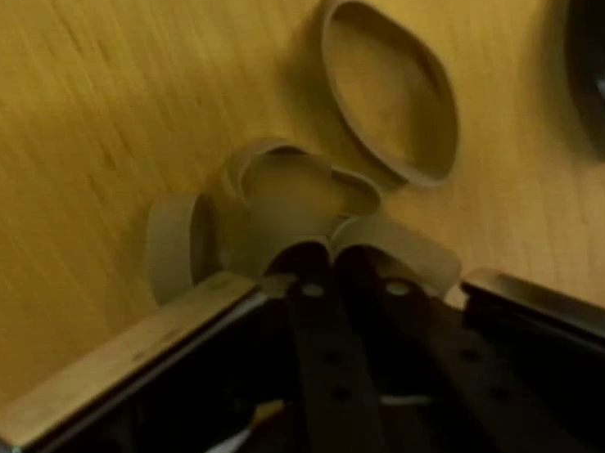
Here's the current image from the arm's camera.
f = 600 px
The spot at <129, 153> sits 6 inches from the camera.
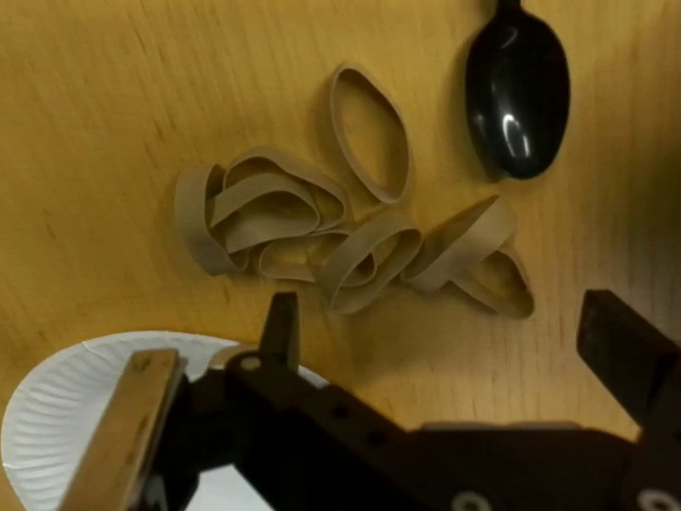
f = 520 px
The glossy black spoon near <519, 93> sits 7 inches from the camera.
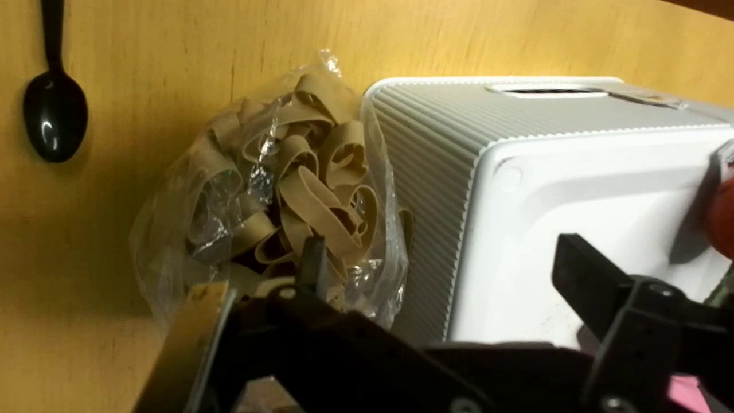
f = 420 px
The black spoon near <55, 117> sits 10 inches from the camera.
